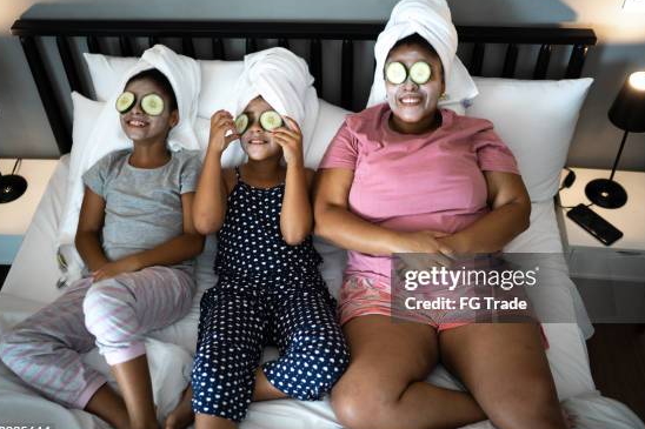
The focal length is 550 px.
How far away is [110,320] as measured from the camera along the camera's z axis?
133cm

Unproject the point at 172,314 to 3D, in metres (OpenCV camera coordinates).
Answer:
(-0.41, 0.28, 1.52)

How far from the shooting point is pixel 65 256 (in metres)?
1.74

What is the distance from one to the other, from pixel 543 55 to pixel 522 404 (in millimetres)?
1177

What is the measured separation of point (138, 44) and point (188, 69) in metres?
0.35

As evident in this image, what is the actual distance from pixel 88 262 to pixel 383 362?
0.91m

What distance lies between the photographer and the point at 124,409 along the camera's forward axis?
4.42ft

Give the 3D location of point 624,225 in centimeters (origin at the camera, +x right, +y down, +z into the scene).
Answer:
(104, 4, 188)

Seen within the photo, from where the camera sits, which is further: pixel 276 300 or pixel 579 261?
pixel 579 261

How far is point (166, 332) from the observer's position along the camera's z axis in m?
1.53

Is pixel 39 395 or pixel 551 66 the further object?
pixel 551 66

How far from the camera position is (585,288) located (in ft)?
7.22

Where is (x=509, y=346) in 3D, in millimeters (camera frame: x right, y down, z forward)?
(451, 318, 1329)

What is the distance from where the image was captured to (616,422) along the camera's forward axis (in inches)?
49.9

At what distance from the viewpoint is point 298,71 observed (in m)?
1.71

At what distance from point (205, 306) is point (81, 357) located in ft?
1.12

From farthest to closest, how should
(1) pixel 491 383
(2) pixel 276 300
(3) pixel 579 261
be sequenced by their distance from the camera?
(3) pixel 579 261
(2) pixel 276 300
(1) pixel 491 383

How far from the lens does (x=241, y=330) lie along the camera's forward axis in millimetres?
1399

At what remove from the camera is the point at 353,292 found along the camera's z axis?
154 cm

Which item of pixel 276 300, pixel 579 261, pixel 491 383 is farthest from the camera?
pixel 579 261

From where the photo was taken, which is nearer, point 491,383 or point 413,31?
point 491,383

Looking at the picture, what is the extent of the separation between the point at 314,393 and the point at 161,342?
1.42 feet

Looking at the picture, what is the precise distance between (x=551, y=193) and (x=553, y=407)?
0.87 meters
